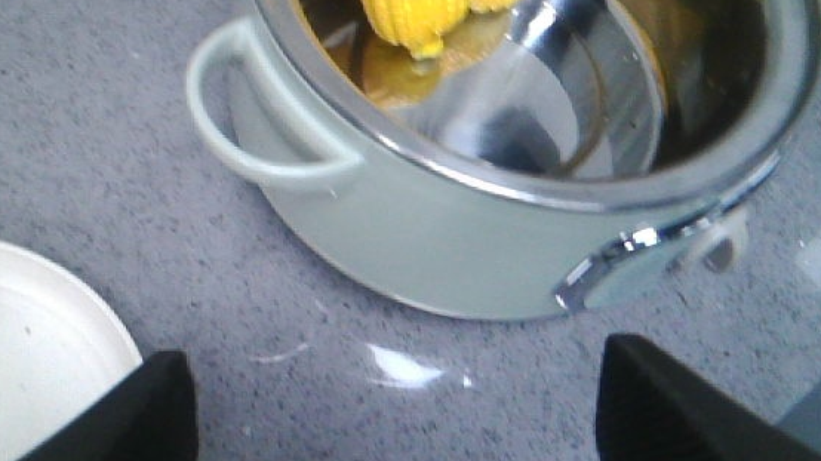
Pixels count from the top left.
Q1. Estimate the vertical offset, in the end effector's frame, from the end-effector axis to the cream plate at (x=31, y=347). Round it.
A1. down by 10cm

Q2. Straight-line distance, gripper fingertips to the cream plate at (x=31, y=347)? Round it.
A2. 25cm

